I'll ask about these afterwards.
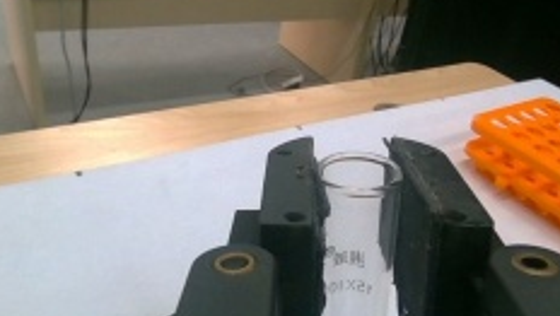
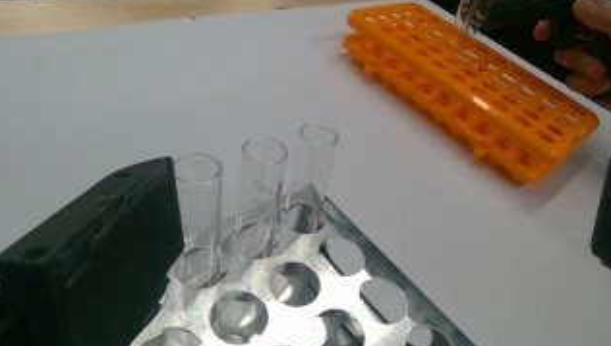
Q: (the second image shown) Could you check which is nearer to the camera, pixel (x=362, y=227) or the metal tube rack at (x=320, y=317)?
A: The metal tube rack at (x=320, y=317) sits closer.
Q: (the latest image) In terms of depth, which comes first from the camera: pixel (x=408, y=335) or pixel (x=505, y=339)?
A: Should be pixel (x=408, y=335).
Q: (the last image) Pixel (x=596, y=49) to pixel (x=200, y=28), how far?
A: approx 37.4 centimeters
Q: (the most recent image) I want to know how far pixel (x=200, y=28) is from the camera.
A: Around 42.4 centimeters.
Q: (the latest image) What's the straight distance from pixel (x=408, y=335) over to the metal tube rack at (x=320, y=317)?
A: roughly 3.5 centimeters
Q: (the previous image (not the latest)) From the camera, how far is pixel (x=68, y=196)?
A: It's 36.9 centimeters away.
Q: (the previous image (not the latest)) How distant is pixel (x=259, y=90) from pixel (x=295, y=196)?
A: My estimate is 198.3 centimeters.
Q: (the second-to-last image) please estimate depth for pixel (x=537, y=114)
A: 48.0 centimeters, roughly.
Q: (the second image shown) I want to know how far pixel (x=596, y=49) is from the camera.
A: Roughly 35.3 centimeters from the viewpoint.
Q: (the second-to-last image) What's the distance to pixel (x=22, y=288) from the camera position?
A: It's 29.7 centimeters away.
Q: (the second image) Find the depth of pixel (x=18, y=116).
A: 28.6 centimeters from the camera.
